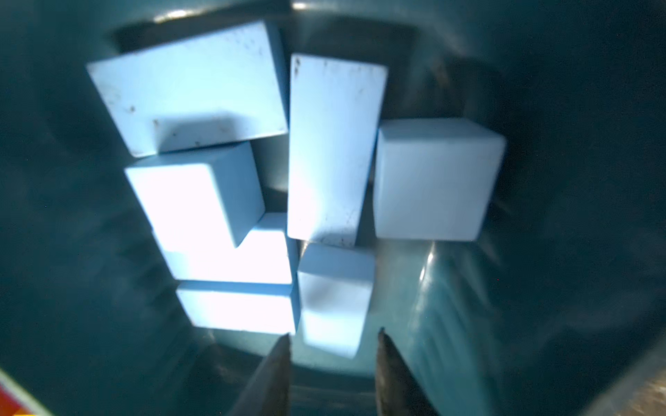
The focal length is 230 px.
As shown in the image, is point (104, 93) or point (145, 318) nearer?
point (104, 93)

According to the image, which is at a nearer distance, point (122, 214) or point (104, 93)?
point (104, 93)

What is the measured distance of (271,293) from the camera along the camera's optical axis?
4.41 inches

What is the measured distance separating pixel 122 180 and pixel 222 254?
0.050 meters

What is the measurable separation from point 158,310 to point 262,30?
0.431 ft

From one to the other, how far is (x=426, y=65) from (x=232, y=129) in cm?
6.5

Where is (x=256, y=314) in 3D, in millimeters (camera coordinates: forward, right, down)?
(120, -38, 48)

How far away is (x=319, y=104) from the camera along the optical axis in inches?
2.77

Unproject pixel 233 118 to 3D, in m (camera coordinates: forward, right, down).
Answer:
(0.075, -0.031, -0.029)

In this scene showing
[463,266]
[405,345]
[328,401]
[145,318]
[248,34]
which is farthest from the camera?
[328,401]

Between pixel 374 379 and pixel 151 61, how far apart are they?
19.4cm

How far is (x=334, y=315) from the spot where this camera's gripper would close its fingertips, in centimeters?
1.1

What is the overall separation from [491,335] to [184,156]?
0.114 meters

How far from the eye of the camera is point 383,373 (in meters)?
0.078

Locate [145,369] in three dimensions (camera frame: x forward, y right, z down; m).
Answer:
(0.118, -0.093, 0.074)

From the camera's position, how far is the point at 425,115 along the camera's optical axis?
8.1 centimetres

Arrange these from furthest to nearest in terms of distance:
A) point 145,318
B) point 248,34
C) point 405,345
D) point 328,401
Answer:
point 328,401 > point 405,345 > point 145,318 > point 248,34

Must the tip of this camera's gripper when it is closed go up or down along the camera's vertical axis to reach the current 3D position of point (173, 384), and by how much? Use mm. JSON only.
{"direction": "down", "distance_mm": 42}

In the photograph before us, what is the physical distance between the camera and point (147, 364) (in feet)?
0.389

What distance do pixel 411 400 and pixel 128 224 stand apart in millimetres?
126

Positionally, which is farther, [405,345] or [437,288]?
[405,345]

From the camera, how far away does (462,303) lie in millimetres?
92

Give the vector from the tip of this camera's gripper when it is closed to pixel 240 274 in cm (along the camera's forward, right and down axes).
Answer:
(1.3, -4.2, -2.4)

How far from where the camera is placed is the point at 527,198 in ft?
0.203

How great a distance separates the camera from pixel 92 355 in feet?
0.311

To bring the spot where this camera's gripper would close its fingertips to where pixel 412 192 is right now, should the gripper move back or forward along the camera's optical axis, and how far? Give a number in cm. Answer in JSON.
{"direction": "back", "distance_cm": 3.0}

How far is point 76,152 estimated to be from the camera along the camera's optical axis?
0.083 metres
